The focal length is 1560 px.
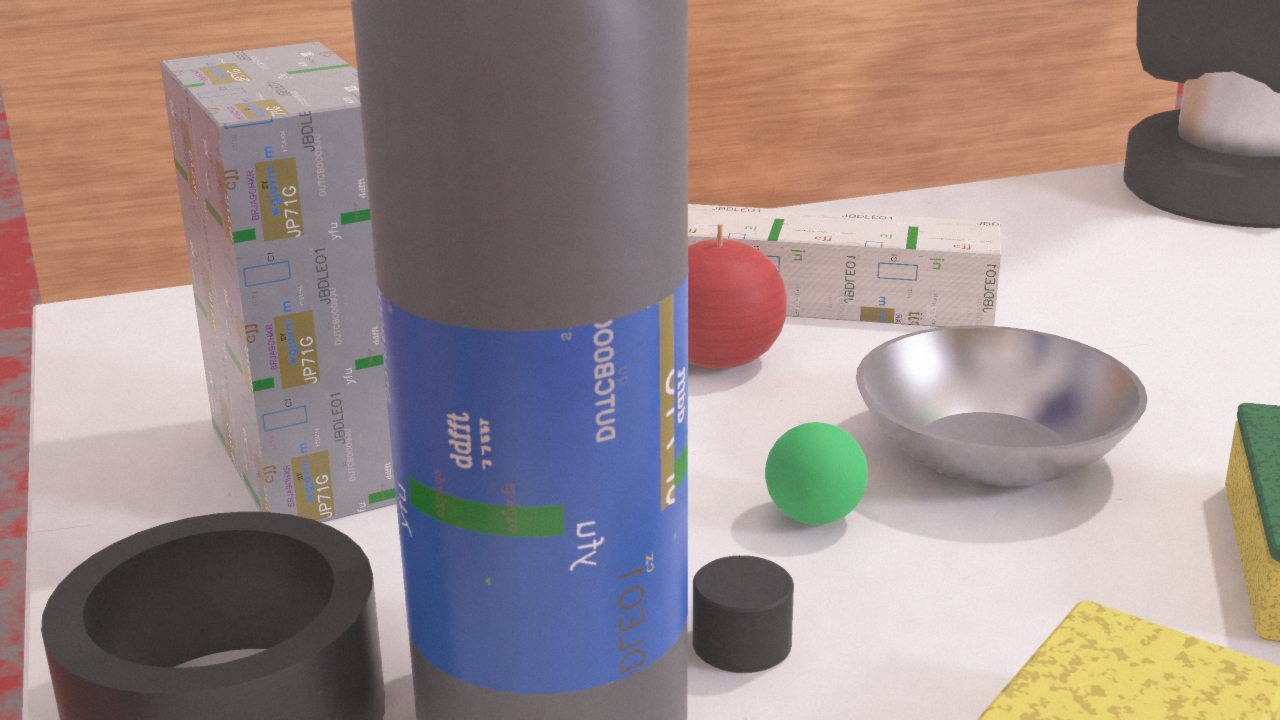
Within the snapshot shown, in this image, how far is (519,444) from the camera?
0.416 meters

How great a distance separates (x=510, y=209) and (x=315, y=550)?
0.569ft

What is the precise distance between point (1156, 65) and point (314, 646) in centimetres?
67.0

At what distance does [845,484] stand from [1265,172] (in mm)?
434

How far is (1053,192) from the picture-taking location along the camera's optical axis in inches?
37.82

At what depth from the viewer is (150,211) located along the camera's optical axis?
3.405 ft

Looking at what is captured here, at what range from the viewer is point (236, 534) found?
521 mm

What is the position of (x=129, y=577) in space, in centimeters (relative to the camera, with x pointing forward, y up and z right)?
(50.6, -7.1, -16.6)

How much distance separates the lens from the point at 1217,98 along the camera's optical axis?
90.7 cm

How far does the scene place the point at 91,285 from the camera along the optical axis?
104.5 centimetres

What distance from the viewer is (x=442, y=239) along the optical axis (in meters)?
0.396

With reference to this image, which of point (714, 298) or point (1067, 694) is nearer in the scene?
point (1067, 694)

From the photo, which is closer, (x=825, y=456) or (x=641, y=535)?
(x=641, y=535)

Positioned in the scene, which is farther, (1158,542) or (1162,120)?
(1162,120)

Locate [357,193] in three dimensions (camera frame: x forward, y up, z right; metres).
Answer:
(0.570, 0.061, -0.103)

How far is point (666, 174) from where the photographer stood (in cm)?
40.6

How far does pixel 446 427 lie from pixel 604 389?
0.146 ft
